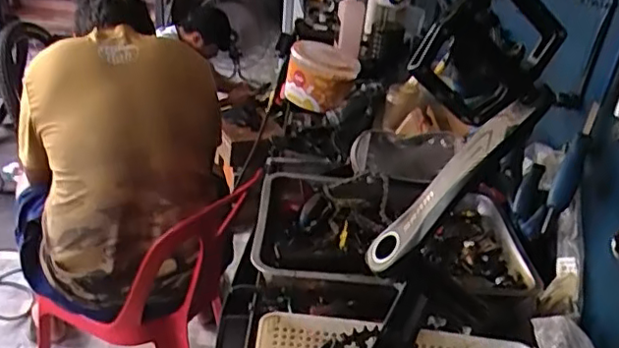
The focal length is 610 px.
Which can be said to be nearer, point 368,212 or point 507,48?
point 507,48

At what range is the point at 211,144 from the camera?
1498 mm

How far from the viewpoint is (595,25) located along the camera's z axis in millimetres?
814

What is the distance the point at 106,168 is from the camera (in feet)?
4.113

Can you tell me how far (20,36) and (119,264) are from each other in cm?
156.7

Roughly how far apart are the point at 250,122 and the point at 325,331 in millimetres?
1654

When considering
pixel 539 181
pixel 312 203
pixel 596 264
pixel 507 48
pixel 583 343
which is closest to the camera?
pixel 507 48

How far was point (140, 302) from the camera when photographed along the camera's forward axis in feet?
4.427

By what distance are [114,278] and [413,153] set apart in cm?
72.1

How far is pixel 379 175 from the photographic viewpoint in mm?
1014

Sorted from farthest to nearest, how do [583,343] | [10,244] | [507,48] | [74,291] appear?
[10,244] → [74,291] → [583,343] → [507,48]

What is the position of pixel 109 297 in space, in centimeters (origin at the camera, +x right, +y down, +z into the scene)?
(-43.6, 26.9, 132.8)

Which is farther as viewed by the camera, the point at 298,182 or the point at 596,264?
the point at 298,182

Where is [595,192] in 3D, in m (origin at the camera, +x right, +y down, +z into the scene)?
(0.366, 0.023, 0.779)

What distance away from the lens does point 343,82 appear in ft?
4.744

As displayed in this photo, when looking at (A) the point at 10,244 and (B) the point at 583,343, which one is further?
(A) the point at 10,244

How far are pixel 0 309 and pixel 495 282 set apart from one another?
1708 mm

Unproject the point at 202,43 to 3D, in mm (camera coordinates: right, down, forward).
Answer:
(-459, -561, 2625)

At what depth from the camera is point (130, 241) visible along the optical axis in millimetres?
1338

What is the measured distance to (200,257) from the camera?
1.357 m

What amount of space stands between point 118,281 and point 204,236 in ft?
0.678

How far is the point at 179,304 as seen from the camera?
140.2cm

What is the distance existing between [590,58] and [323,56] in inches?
31.71
